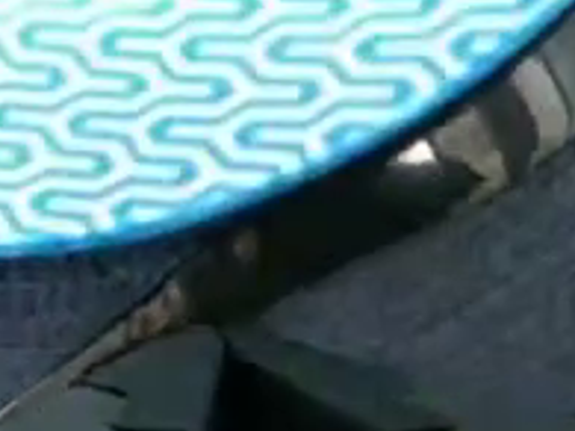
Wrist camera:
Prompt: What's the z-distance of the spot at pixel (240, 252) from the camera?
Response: 5.5 in

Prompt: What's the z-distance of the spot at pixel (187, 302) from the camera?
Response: 5.6 in

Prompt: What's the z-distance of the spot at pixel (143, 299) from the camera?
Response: 5.7 in

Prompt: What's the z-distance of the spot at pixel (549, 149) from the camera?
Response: 5.4 in

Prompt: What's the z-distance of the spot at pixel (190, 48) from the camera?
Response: 5.1 in

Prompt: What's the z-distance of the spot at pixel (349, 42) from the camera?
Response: 5.0 in

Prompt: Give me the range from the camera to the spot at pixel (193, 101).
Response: 5.0 in

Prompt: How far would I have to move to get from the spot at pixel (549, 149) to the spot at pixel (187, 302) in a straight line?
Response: 2.2 in

